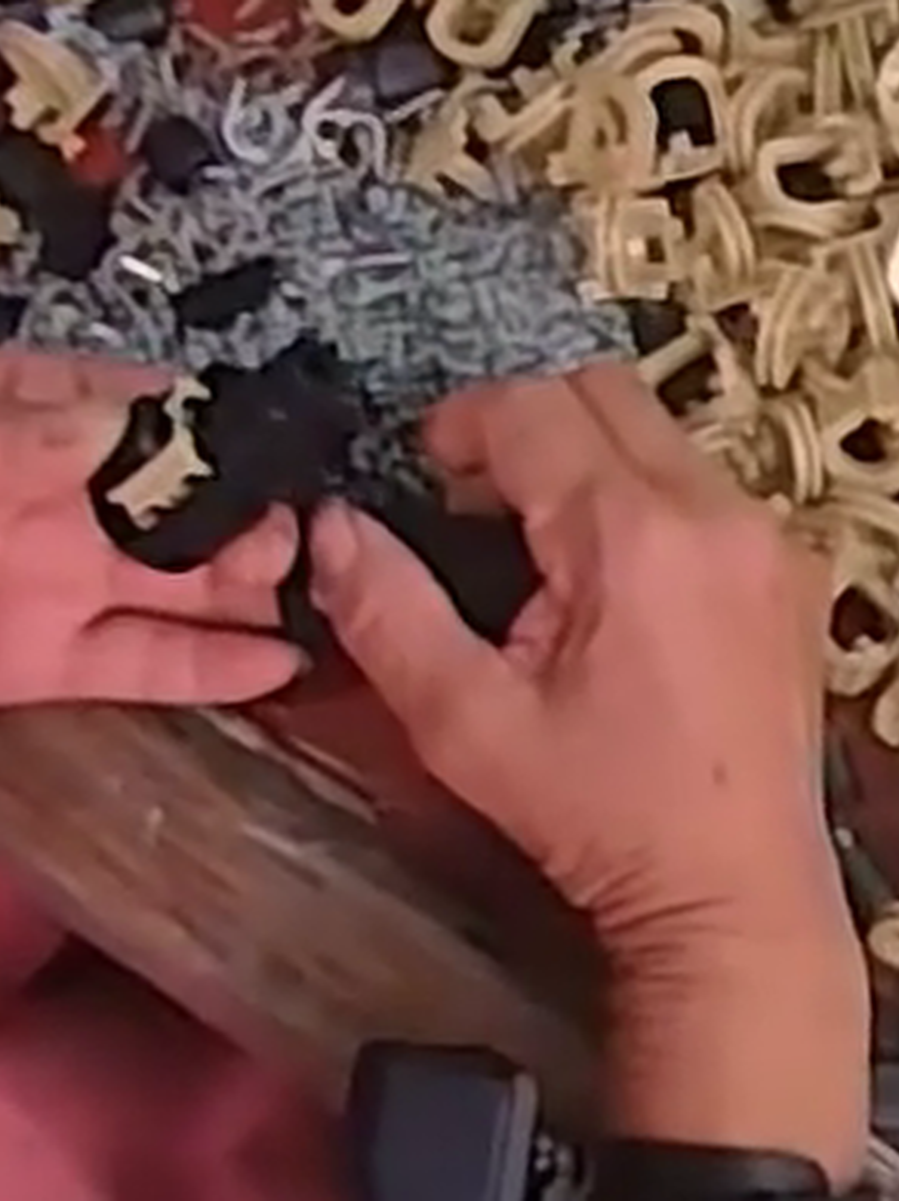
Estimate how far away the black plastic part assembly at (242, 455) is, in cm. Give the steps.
Edges: (95, 518), (353, 390)
True size ~ 5.1 cm
Size in the image = sqrt((353 - 95)**2 + (518 - 390)**2) = 288 px
Focal length ~ 2200 px
Depth = focal length * true size / size in the image = 2200 * 5.1 / 288 = 39.0 cm
